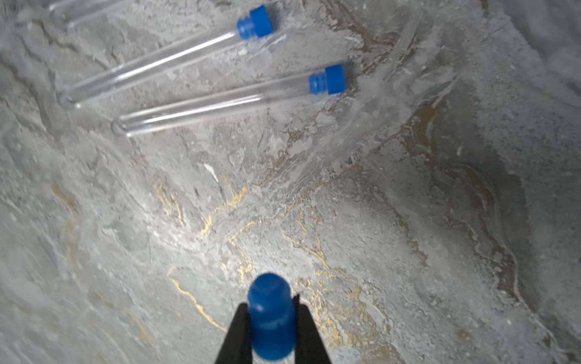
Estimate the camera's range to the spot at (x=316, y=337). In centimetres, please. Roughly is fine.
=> 8 centimetres
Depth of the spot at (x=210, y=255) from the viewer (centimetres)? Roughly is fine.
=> 19 centimetres
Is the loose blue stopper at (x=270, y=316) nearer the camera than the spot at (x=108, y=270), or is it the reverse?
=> the loose blue stopper at (x=270, y=316)
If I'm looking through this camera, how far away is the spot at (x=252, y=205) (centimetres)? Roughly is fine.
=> 18 centimetres
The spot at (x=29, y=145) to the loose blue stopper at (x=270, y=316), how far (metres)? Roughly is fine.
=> 0.23 metres
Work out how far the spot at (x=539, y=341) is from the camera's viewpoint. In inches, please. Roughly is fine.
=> 7 inches
